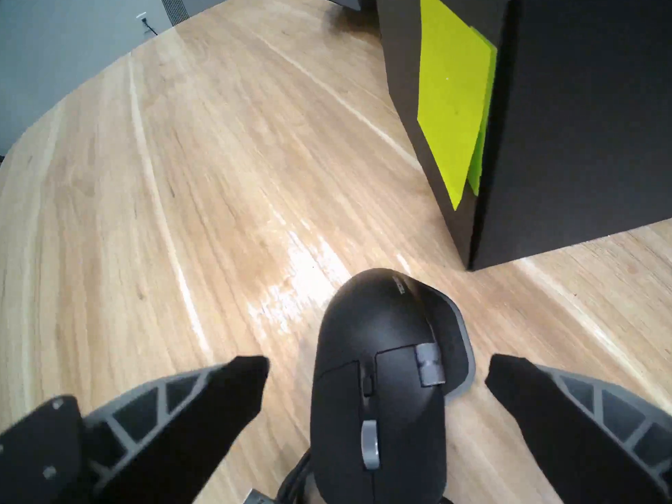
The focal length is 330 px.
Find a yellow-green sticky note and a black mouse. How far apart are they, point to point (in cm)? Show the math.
Yellow-green sticky note: pixel (457, 61), depth: about 12.4 cm
Black mouse: pixel (393, 348), depth: about 13.7 cm
Difference in the image plane: about 11.8 cm
Depth difference = 13.7 - 12.4 = 1.3 cm
Total distance = sqrt(difference in the image plane^2 + depth difference^2) = sqrt(11.8^2 + 1.3^2) = 11.9 cm
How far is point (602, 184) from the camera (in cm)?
15.8
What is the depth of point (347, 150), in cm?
27.8
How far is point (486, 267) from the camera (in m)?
0.20
